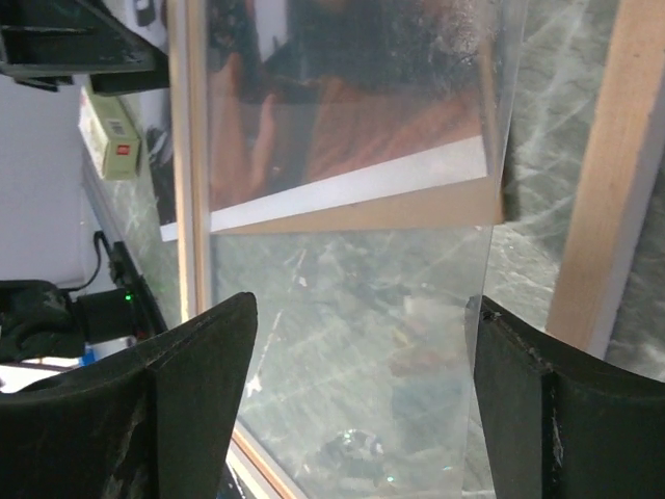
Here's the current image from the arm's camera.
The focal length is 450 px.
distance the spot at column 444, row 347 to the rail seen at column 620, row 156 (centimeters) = 12.0
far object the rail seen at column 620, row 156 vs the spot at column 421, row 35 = spot at column 421, row 35
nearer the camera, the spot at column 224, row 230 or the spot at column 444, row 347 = spot at column 444, row 347
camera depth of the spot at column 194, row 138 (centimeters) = 37.5
